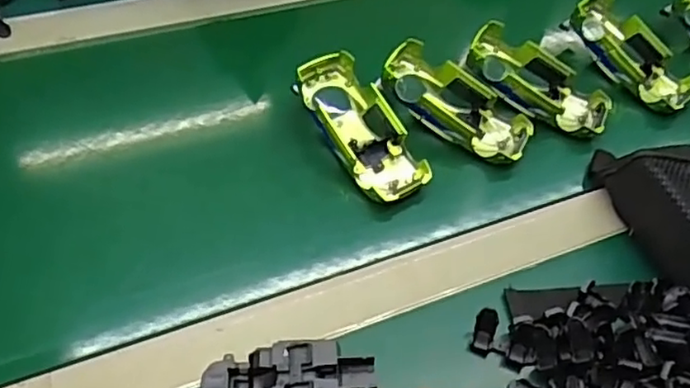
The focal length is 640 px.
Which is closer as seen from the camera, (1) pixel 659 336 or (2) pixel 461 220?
(1) pixel 659 336

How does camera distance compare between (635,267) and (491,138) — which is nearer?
(635,267)

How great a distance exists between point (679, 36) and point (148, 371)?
604mm

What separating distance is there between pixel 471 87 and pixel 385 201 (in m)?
0.136

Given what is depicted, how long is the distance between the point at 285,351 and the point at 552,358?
0.167 meters

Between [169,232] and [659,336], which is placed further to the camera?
[169,232]

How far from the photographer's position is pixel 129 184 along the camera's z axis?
18.56 inches

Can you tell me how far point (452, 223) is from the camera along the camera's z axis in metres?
0.496

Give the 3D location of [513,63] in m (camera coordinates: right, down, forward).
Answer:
(0.155, -0.119, 0.585)

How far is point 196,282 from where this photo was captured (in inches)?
17.80

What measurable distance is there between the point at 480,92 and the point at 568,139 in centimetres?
8.8

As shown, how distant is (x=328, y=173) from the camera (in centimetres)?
51.6

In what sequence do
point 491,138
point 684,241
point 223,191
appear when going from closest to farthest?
point 684,241, point 223,191, point 491,138

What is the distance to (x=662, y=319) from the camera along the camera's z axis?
0.411 meters

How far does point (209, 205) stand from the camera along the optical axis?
0.480m

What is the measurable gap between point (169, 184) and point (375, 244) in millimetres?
161

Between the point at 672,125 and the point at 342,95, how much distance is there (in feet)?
1.015

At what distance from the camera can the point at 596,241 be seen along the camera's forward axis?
1.543ft

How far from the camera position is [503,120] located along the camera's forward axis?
1.802ft

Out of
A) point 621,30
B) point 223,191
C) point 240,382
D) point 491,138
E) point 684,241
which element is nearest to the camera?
point 240,382

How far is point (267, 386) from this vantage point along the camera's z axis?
1.200ft

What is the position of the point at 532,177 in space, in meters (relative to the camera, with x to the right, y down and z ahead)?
(0.157, -0.014, 0.534)

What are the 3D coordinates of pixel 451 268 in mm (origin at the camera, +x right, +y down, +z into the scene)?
(76, 53, 452)
